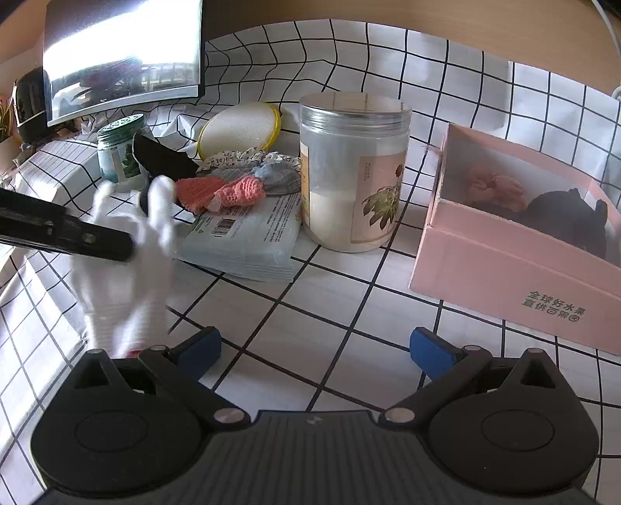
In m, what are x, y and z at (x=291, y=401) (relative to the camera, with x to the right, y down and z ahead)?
(-0.012, 0.068, 0.130)

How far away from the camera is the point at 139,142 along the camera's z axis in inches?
9.48

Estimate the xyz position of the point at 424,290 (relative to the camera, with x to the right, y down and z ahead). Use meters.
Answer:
(0.070, 0.017, 0.177)

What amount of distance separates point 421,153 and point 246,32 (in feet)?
0.962

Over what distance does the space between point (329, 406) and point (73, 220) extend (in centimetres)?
17.0

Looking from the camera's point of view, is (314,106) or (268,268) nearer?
(314,106)

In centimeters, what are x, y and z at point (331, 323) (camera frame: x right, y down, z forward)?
(0.9, 3.5, 16.5)

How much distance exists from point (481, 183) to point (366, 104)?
6.53 inches

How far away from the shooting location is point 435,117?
300mm

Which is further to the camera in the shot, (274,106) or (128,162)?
(274,106)

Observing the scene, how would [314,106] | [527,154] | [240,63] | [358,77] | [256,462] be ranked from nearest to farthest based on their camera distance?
[256,462]
[314,106]
[527,154]
[358,77]
[240,63]

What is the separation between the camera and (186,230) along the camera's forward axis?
23.0 cm

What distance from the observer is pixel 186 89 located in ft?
0.922

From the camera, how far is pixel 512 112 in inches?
9.94

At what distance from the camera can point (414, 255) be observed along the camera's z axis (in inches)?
8.20

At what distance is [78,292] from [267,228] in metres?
0.141

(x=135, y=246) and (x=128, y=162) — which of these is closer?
(x=135, y=246)

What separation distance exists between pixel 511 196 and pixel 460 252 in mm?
170

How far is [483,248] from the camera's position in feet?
0.458

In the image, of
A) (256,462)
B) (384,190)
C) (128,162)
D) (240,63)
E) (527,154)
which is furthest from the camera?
(240,63)

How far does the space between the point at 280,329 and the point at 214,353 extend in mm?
51

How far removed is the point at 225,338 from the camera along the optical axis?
0.514ft

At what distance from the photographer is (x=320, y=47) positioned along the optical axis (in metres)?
0.300
